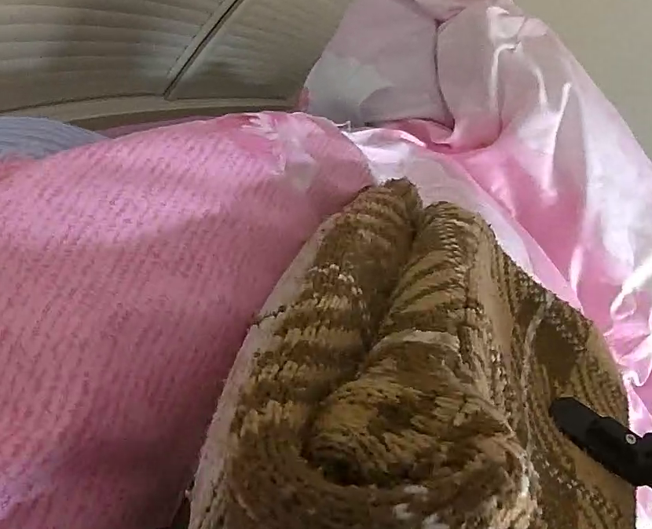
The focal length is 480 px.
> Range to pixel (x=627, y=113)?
About 175.8 cm.
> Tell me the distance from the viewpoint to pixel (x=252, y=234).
About 15.4 cm.
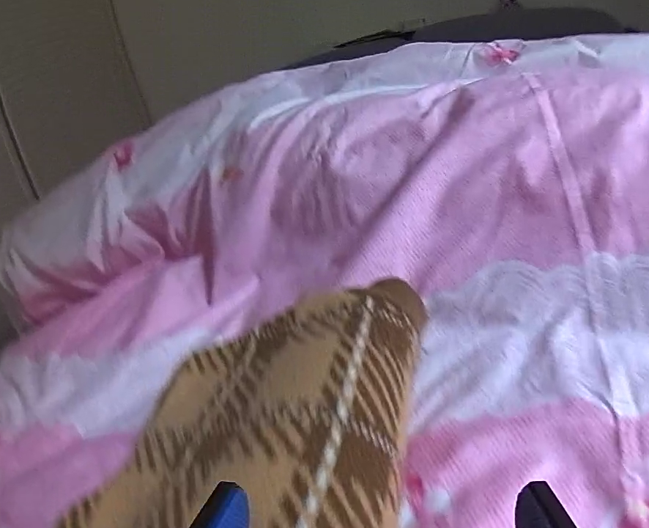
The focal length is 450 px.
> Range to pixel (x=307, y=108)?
About 50.1 cm.
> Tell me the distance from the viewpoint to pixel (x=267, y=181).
About 48.7 cm.
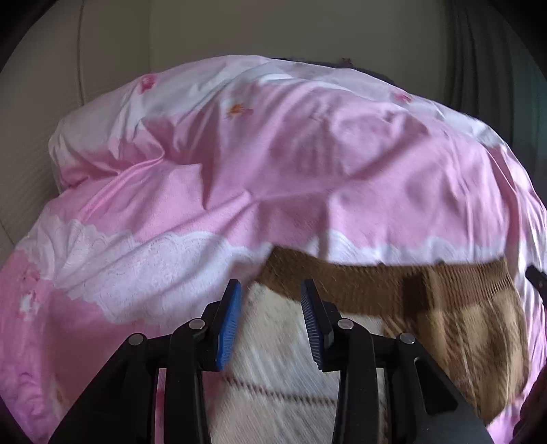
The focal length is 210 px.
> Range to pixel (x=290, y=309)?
About 16.1 cm.
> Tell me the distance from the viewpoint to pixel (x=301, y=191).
About 26.0 cm.
